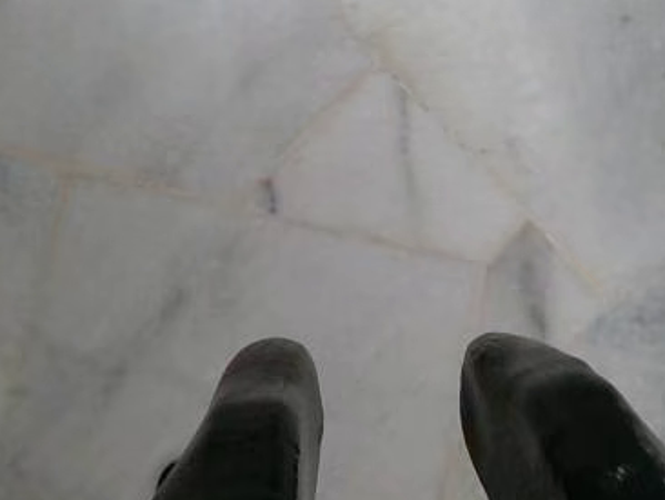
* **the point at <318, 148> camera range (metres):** 0.689
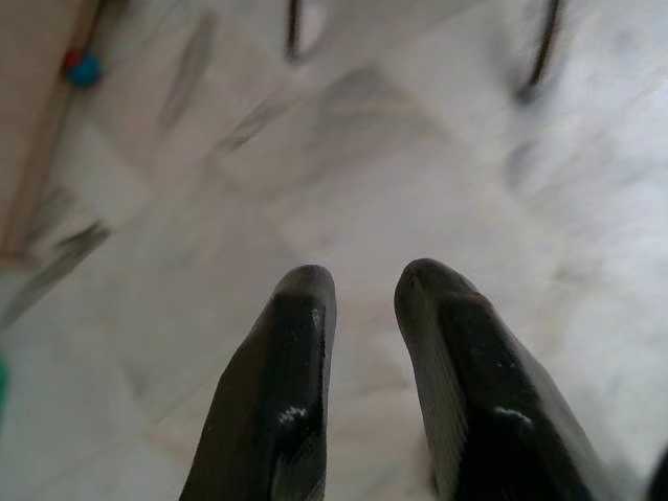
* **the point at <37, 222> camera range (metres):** 0.862
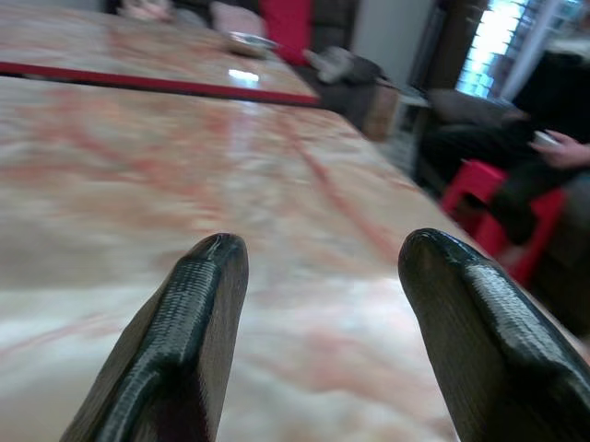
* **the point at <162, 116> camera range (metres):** 0.598
